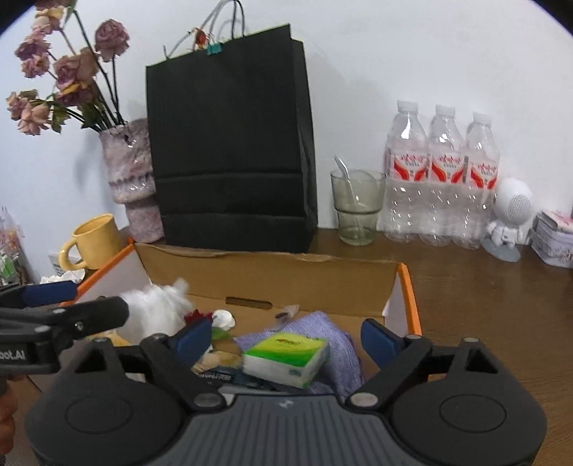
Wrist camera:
Operator: Is the point at [411, 269] or is the point at [371, 342] the farther one from the camera?
Robot: the point at [411, 269]
Operator: For this image, determine the depth of the point at [298, 61].
Robot: around 280 mm
Operator: Is the point at [76, 187] less than 1000 mm out from the lens?
Robot: yes
Operator: Looking at this photo, would you say the point at [235, 161] is nearer to the camera than the point at [260, 98]?
Robot: no
Operator: Give the depth of the point at [199, 72] relative to the camera.
Robot: around 297 mm
Operator: how far apart the point at [76, 187] and the point at [371, 342]
Robot: around 899 mm
